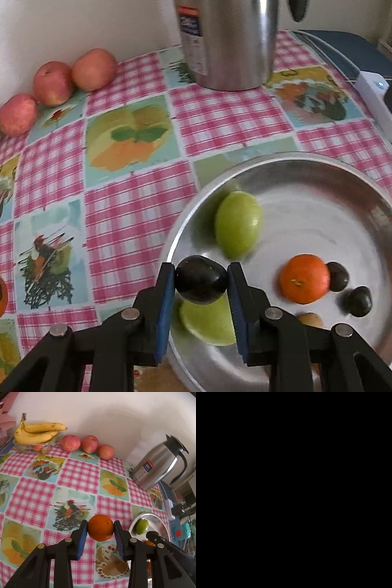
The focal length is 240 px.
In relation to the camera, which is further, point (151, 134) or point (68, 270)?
point (151, 134)

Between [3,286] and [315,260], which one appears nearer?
[315,260]

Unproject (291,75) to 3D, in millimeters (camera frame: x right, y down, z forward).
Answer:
(137, -176, 291)

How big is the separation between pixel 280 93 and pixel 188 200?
189 mm

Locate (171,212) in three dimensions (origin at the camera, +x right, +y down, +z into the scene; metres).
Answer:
(-0.023, 0.016, 0.223)

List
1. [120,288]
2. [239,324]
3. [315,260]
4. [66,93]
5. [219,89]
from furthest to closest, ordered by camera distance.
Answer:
[66,93] → [219,89] → [120,288] → [315,260] → [239,324]

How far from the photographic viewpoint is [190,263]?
11.2cm

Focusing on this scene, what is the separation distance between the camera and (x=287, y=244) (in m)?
0.20

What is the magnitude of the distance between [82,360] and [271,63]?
344mm

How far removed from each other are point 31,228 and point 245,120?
0.29 metres

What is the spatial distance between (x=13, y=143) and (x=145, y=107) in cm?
26.0

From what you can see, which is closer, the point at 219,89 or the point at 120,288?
the point at 120,288

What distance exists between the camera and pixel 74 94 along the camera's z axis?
0.34 meters

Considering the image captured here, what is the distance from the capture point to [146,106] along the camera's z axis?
289mm

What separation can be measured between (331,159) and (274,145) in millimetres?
67

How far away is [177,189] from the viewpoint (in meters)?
0.23

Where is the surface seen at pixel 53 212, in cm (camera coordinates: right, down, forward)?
(-16.8, 1.8, 24.3)

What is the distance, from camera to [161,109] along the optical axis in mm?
282

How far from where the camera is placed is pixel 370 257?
0.17 m

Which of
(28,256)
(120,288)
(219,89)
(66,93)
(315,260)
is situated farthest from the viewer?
(66,93)

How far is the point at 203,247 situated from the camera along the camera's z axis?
0.648 ft

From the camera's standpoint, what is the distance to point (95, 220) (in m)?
0.23

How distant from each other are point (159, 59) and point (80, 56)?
13.0cm
